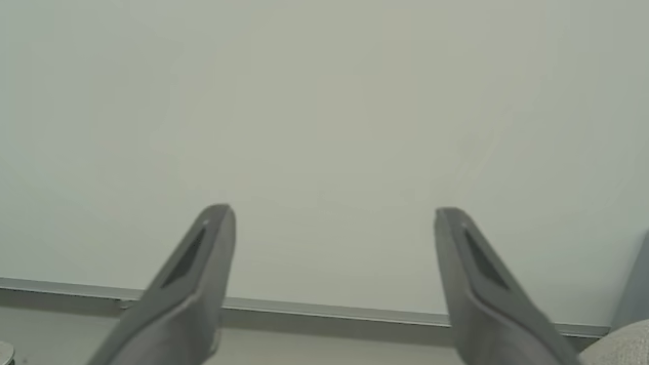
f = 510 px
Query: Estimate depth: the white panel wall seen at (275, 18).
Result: Close to 17.8 inches.
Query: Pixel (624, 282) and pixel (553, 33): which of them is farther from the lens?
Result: That's pixel (624, 282).
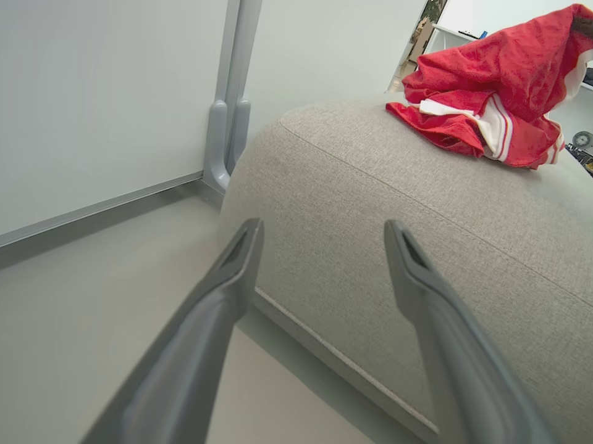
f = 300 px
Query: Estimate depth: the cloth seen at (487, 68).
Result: Close to 13.1 inches.
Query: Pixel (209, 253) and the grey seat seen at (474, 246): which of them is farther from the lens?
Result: That's pixel (209, 253).
